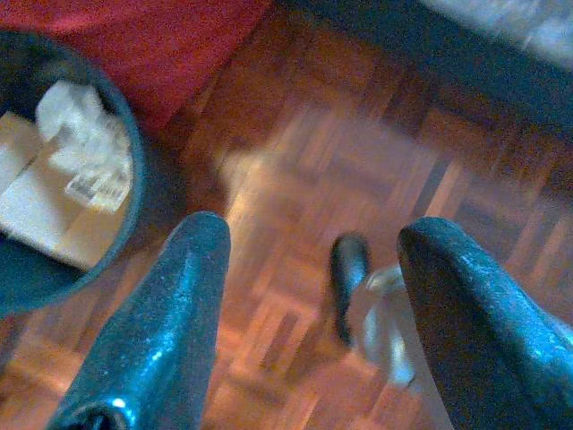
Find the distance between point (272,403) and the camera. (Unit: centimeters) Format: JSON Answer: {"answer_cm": 63.2}
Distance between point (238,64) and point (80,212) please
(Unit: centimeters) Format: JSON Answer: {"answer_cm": 36.1}
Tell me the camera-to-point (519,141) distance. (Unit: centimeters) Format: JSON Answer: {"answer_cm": 64.2}
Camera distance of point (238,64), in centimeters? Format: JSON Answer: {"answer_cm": 63.5}
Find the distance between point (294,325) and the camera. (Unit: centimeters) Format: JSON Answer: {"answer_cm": 63.0}
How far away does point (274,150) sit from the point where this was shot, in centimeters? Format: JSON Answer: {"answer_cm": 63.3}
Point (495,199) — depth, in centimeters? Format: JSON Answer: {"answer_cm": 64.2}
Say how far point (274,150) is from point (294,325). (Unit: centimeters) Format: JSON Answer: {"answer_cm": 31.2}
